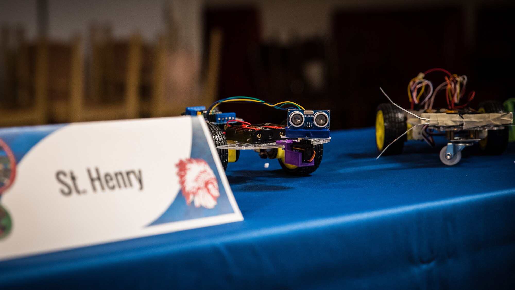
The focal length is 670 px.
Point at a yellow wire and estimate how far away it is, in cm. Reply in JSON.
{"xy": [254, 100], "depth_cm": 78.6}
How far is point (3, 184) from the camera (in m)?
0.559
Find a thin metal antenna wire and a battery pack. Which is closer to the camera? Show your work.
Thin metal antenna wire: at (401, 107), depth ~ 90.1 cm
Battery pack: at (255, 133), depth ~ 71.4 cm
Comparison: 71.4 < 90.1
Closer: battery pack
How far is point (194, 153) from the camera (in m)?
0.629
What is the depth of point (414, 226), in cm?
64.5
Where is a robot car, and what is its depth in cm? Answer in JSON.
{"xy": [269, 136], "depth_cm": 72.6}
